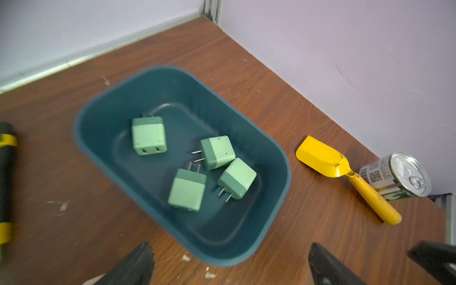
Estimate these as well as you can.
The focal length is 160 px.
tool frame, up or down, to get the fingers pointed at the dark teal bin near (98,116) The gripper should go up.
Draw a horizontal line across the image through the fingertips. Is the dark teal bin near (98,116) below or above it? The dark teal bin near (98,116) appears above the fingertips in the image.
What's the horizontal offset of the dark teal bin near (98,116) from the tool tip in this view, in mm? Best guess: 157mm to the left.
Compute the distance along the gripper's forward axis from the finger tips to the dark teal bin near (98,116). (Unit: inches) I'd say 5.1in.
